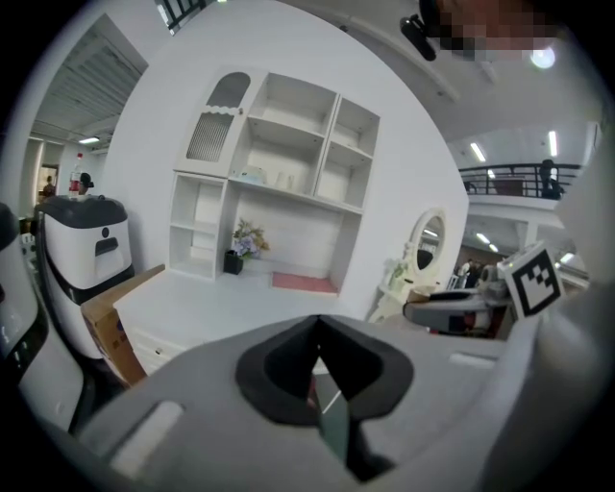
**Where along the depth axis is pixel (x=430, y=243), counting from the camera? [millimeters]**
1219 millimeters

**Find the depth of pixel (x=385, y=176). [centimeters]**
96.8 centimeters

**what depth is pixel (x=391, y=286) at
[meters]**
1.075 meters

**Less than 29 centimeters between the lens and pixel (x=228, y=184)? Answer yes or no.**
no

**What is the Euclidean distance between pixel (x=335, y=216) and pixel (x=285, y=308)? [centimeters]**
65.1 centimeters

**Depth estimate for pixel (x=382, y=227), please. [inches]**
41.5 inches

